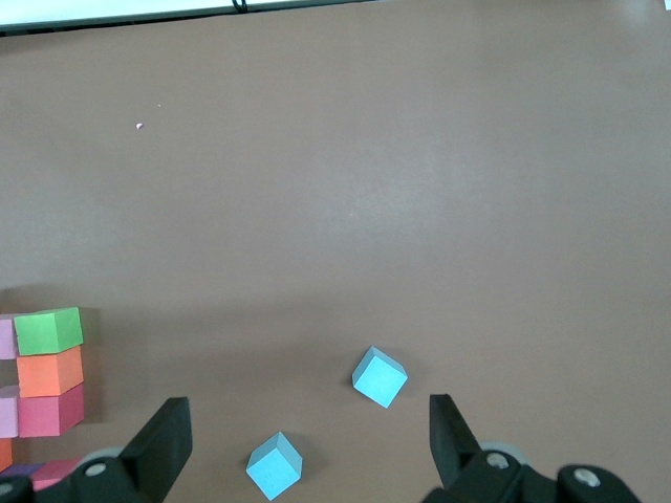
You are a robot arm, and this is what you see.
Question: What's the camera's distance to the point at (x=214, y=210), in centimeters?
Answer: That's 65.1 centimeters.

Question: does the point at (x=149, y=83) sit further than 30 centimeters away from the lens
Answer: yes

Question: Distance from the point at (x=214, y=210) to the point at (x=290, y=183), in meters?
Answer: My estimate is 0.130 meters.

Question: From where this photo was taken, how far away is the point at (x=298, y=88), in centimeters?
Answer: The depth is 64.5 centimeters.

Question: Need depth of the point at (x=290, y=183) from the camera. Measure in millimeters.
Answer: About 651 millimeters.

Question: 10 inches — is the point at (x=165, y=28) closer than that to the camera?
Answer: no

